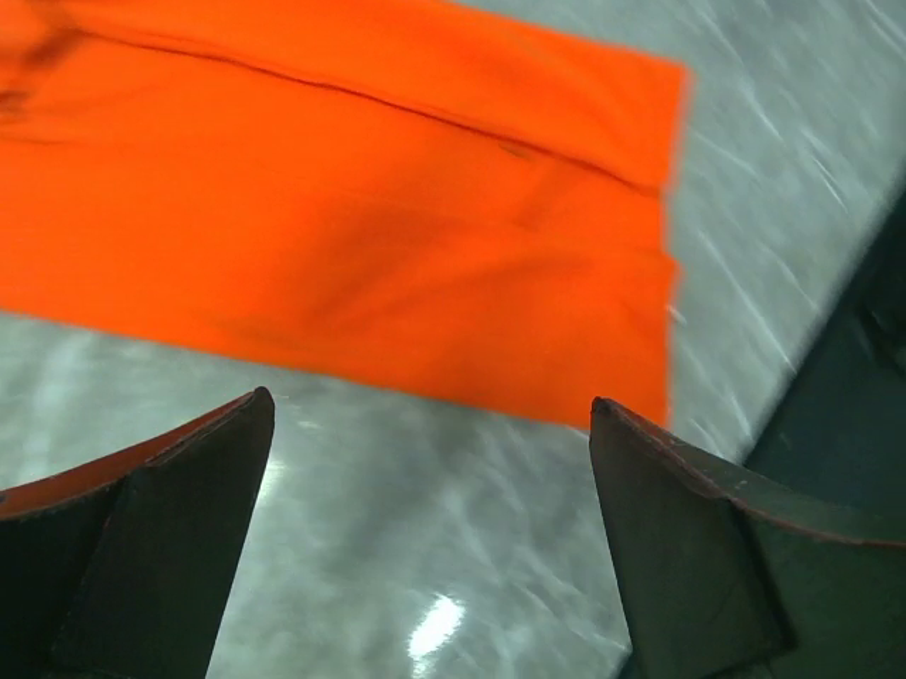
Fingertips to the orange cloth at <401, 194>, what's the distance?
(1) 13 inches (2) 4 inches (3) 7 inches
(3) 7 inches
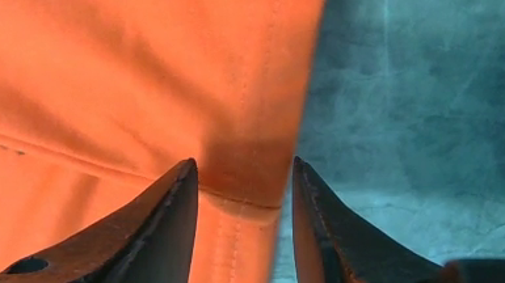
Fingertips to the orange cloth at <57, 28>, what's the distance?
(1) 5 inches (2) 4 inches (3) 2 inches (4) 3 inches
(4) 3 inches
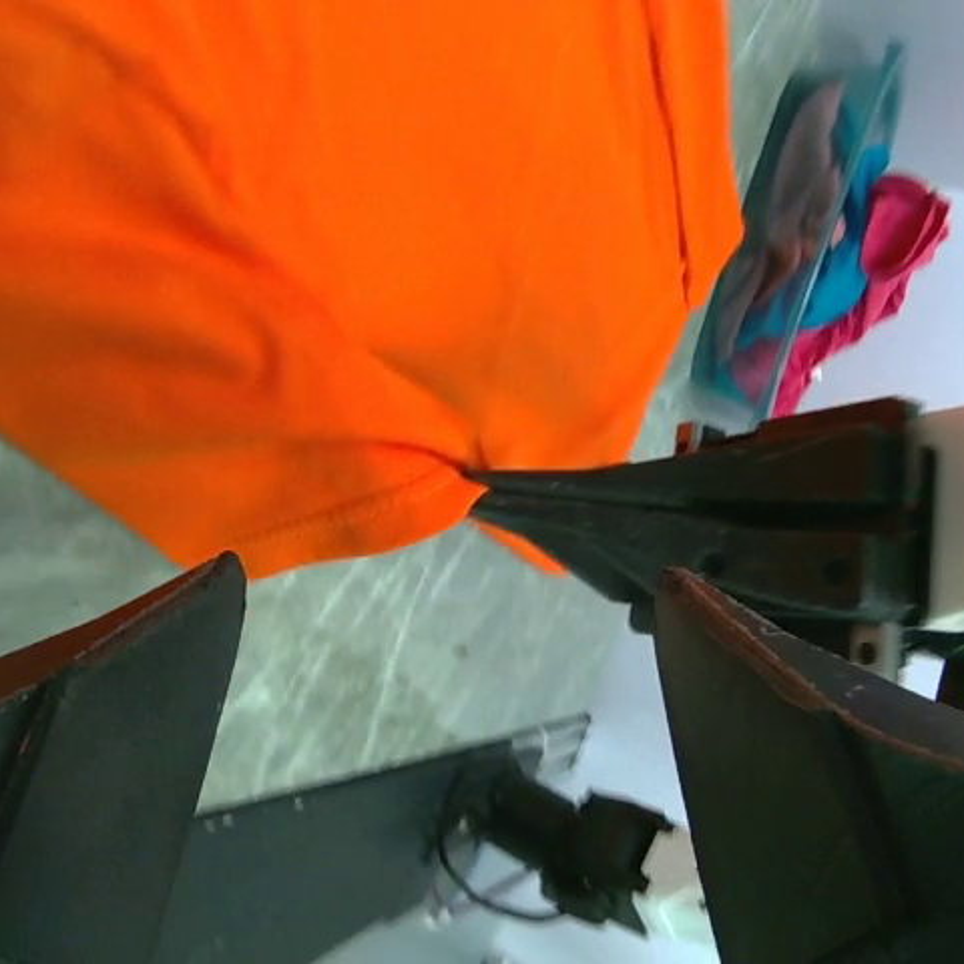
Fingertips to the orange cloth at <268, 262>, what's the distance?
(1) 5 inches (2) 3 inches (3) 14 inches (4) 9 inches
(1) 5 inches
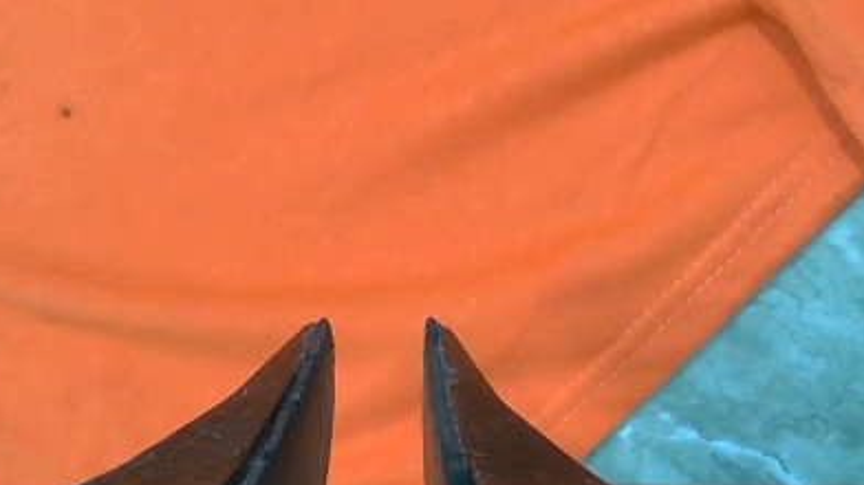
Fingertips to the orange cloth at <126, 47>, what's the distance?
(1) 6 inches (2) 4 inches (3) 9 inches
(1) 6 inches
